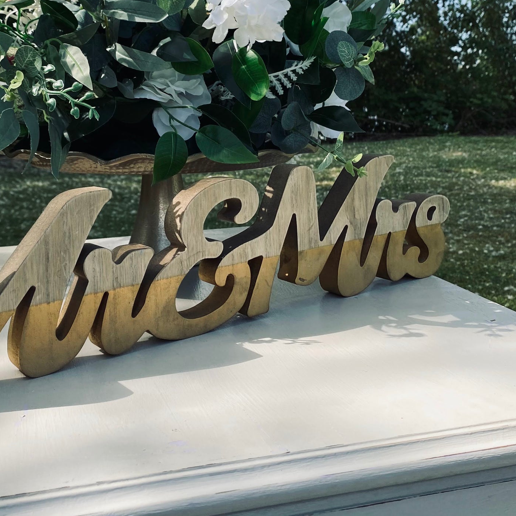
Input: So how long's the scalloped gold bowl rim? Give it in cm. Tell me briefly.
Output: 24.6 cm.
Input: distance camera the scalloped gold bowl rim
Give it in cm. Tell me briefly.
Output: Looks like 93.6 cm.
